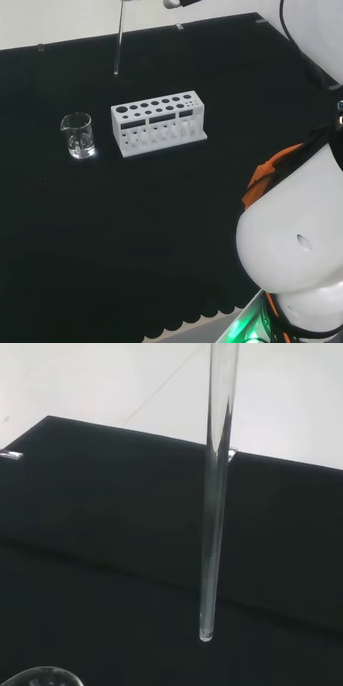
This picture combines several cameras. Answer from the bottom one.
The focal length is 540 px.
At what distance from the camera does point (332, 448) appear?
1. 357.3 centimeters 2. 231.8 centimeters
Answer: 2.
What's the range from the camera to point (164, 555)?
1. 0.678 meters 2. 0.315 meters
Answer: 1.
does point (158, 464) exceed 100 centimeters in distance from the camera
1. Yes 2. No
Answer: 2.
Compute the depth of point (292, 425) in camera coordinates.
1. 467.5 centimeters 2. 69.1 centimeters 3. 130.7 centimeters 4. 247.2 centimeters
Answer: 4.
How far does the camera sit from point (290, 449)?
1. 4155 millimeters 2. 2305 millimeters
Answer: 2.
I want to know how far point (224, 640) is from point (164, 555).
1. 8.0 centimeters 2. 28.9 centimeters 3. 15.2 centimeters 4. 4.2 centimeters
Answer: 3.
